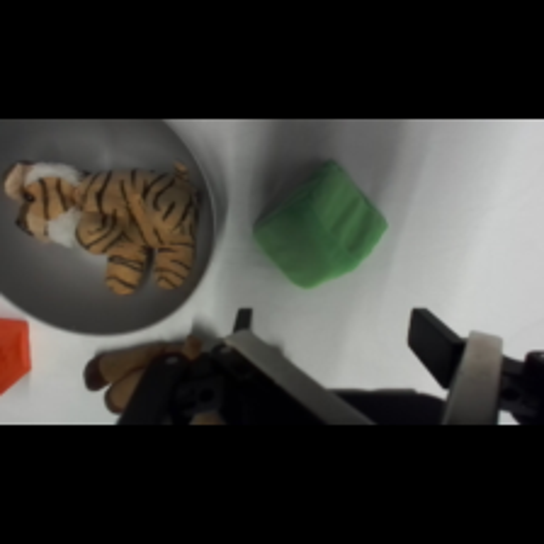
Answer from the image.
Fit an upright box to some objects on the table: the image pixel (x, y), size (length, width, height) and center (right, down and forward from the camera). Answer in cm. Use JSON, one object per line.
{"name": "green cube", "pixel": [329, 227], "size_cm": [9.3, 7.4, 4.7], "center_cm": [4.0, -3.5, 24.6]}

